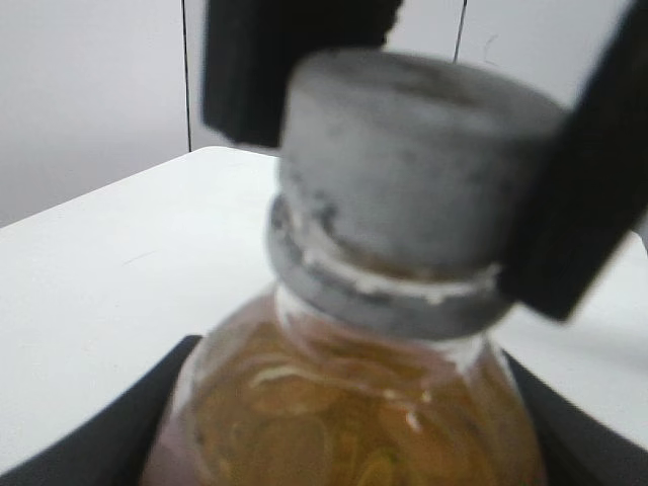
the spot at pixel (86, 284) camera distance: 40.1 cm.
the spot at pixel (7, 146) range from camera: 57.2 cm.
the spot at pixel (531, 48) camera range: 58.5 cm.
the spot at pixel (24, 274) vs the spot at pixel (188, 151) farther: The spot at pixel (188, 151).
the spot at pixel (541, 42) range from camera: 57.9 cm.
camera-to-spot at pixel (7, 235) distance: 45.8 cm.
